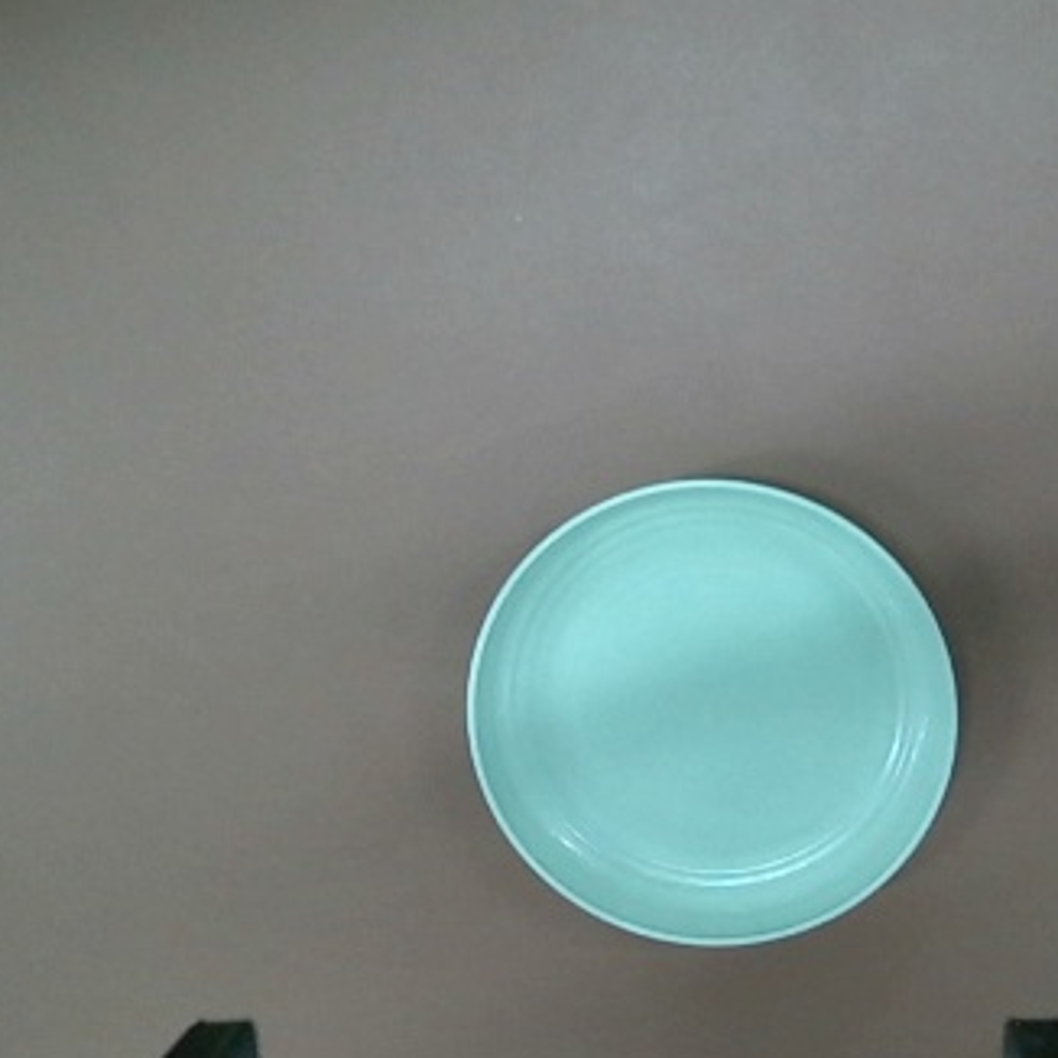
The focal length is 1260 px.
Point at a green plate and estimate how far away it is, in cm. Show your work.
Pixel: (715, 686)
Opposite edges: (468, 712), (955, 712)
Apparent size = 955 − 468 = 487 px
True size ≈ 19.6 cm
Depth = focal length × true size / apparent size = 1260 × 19.6 / 487 = 50.7 cm
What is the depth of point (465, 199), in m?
0.490
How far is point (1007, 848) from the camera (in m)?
0.537
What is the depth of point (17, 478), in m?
0.522
